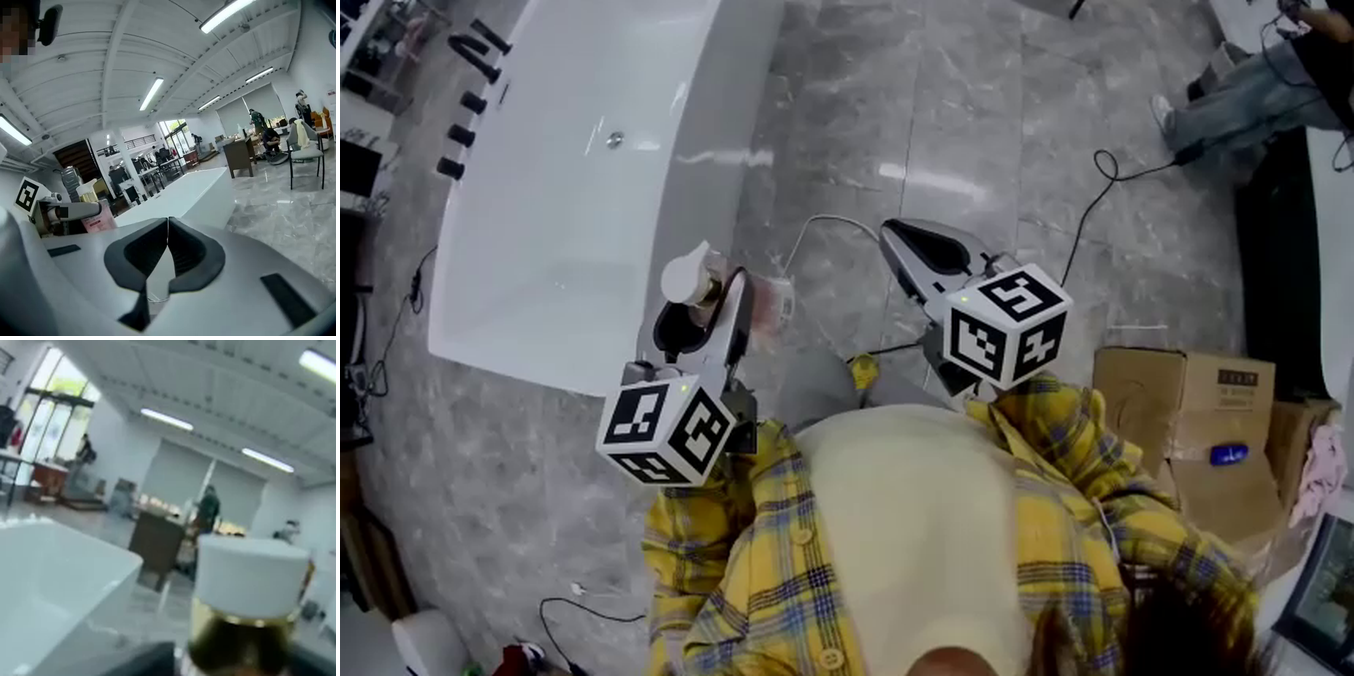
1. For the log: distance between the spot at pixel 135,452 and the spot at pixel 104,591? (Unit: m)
Estimated: 5.80 meters.
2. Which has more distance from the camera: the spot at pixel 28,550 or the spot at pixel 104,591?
It's the spot at pixel 28,550.
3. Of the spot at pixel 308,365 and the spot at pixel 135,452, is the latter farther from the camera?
Yep.
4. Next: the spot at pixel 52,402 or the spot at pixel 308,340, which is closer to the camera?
That would be the spot at pixel 308,340.
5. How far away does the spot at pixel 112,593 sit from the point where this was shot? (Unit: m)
Around 0.85 meters.
